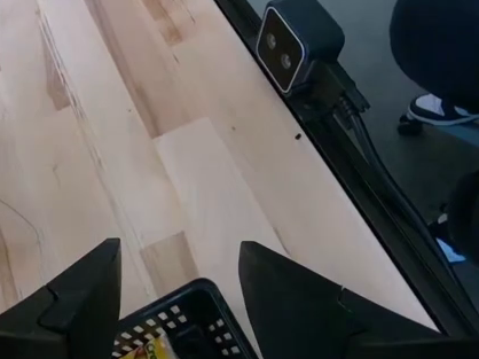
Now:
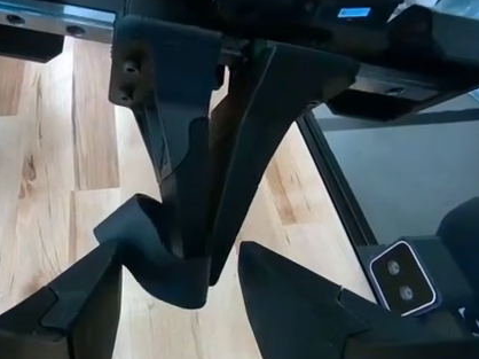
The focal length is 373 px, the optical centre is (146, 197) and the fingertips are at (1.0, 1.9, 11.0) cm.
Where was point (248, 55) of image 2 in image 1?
out of view
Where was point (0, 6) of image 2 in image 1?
out of view
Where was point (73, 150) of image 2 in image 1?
out of view
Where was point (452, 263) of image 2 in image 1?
[319, 11]
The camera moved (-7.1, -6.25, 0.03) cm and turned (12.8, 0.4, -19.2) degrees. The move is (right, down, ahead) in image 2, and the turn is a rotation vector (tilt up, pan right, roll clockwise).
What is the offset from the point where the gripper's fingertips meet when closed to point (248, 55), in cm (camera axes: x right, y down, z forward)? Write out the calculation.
Same point in image 1: out of view, so can't triangulate
Estimated depth ≈ 12.2 cm
Right of the camera = (x - centre x) × depth / focal length = (248 - 146) × 12.2 / 373 = 3.3 cm
Down from the camera = (y - centre y) × depth / focal length = (55 - 197) × 12.2 / 373 = -4.6 cm
From the fingertips = (right, down, depth) - fingertips = (3.3, -4.6, 12.2) - (1.0, 1.9, 11.0) = (2.3, -6.5, 1.2) cm
Would closing now pinch that exact spot? no
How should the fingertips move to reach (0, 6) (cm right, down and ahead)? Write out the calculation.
Same point in image 1: out of view, so can't triangulate
Estimated depth ≈ 11.9 cm
Right of the camera = (x - centre x) × depth / focal length = (0 - 146) × 11.9 / 373 = -4.7 cm
Down from the camera = (y - centre y) × depth / focal length = (6 - 197) × 11.9 / 373 = -6.1 cm
From the fingertips = (right, down, depth) - fingertips = (-4.7, -6.1, 11.9) - (1.0, 1.9, 11.0) = (-5.7, -8.0, 0.9) cm
Would closing now pinch that exact spot? no
